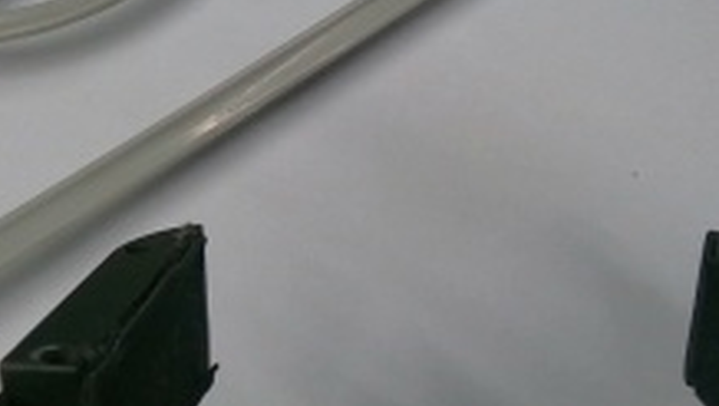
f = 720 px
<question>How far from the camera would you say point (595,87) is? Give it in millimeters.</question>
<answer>179 millimeters.</answer>
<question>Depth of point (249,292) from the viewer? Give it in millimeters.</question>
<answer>158 millimeters.</answer>
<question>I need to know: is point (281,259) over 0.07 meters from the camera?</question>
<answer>Yep.</answer>
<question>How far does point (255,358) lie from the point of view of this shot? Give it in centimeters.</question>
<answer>15.0 centimeters.</answer>
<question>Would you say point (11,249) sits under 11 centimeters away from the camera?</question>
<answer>Nope.</answer>
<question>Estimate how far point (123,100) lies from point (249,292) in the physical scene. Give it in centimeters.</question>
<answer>6.8 centimeters.</answer>
